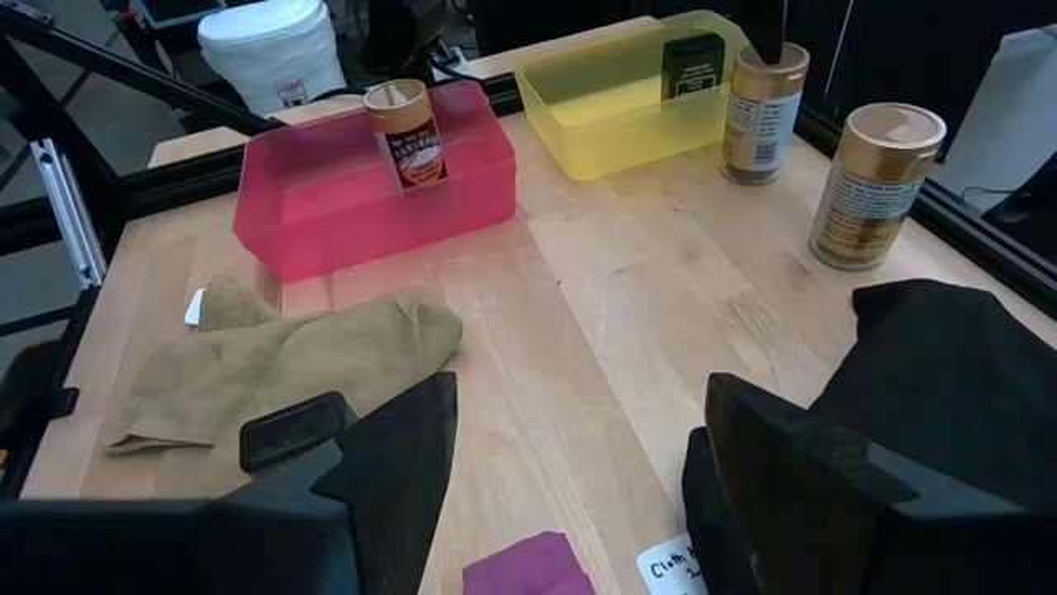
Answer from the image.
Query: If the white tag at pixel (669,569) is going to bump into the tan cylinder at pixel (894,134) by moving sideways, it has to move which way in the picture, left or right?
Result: right
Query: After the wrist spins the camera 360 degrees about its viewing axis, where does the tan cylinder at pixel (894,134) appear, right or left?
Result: right
